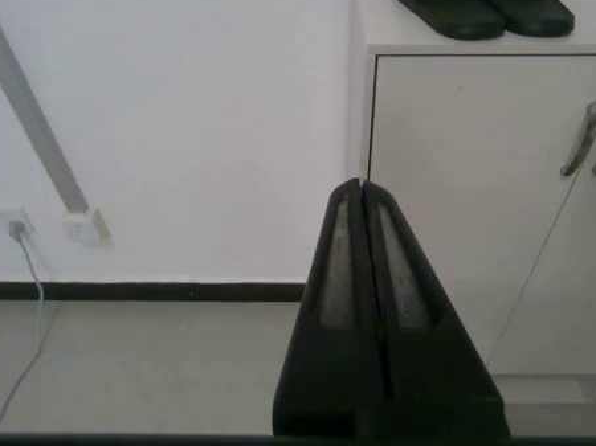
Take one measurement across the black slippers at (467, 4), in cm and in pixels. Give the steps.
True span ≈ 16.8 cm
Edges: (403, 4), (563, 4)
Apparent span = 563 − 403 = 160 px
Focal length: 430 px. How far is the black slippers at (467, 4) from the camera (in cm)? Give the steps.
Distance from the camera = focal length × true span ÷ apparent span = 430 × 16.8 ÷ 160 = 45.1 cm
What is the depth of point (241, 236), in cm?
98.4
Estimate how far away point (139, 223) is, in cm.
95.3
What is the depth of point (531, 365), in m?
0.831
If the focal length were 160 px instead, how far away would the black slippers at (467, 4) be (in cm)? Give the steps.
Distance from the camera = focal length × true span ÷ apparent span = 160 × 16.8 ÷ 160 = 16.8 cm
